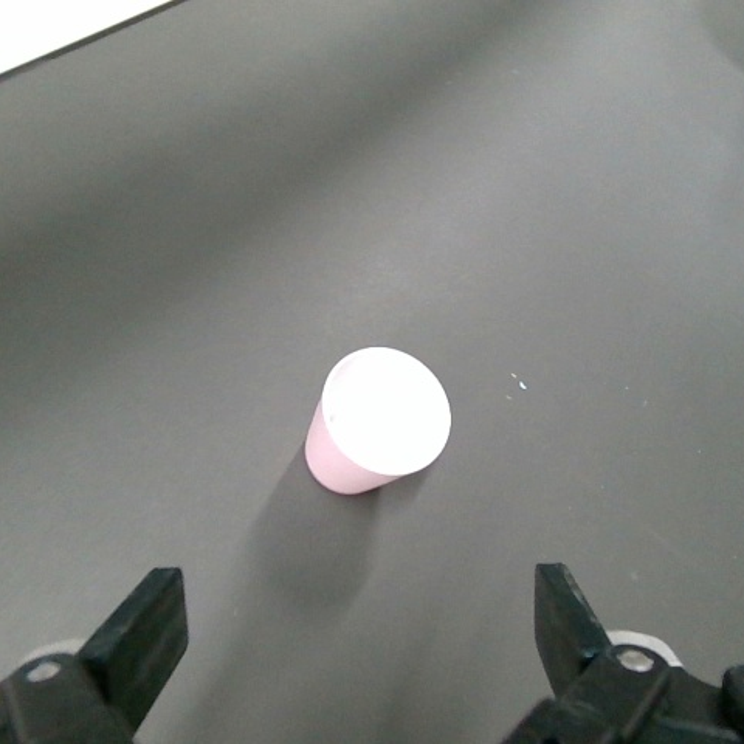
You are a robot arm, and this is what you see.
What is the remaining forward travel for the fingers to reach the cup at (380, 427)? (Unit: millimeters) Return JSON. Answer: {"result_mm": 168}
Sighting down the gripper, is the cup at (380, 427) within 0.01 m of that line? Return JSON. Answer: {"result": false}
